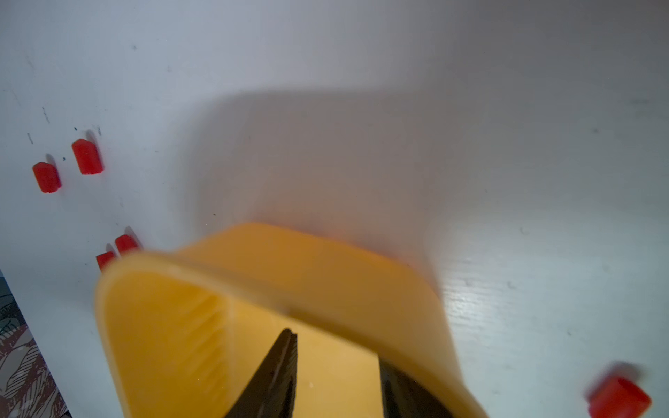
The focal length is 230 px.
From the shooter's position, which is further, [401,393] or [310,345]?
[310,345]

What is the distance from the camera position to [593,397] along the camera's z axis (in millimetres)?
110

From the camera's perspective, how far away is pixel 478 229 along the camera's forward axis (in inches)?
4.21

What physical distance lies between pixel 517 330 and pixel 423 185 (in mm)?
81

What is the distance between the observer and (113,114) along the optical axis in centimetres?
16.5

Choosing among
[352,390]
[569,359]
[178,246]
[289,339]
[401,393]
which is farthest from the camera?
[178,246]

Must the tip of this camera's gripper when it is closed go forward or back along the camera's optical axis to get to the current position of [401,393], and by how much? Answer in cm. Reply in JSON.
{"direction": "back", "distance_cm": 2.9}

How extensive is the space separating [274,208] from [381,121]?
0.08 m

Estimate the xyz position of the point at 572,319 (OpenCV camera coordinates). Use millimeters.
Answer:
(106, 47, 104)

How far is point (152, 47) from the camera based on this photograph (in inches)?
5.46

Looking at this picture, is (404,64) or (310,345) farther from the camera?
(310,345)

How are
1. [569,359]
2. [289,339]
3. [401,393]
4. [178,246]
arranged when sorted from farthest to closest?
[178,246] > [569,359] > [289,339] > [401,393]

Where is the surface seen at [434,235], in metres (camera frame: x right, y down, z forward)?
(0.049, 0.013, 0.114)

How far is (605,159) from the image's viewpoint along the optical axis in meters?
0.09

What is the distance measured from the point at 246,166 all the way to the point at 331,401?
16.3 cm

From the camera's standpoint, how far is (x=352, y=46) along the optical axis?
103mm

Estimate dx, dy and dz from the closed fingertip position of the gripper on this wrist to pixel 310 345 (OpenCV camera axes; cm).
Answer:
(-1.6, 3.6, 6.3)

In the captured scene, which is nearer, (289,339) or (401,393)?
(401,393)

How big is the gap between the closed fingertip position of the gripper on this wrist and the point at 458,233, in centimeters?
7.1

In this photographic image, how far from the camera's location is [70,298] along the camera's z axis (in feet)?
0.87

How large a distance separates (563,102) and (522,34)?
28 mm

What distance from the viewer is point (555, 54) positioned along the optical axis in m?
0.08

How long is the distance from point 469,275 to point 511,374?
2.20 inches

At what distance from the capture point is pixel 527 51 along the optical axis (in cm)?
8.6

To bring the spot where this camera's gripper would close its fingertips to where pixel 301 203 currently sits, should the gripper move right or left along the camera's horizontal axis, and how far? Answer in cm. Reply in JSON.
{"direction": "left", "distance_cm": 1.9}

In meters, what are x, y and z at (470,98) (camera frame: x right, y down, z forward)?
(0.055, -0.041, 0.095)

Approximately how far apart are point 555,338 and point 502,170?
7.9 cm
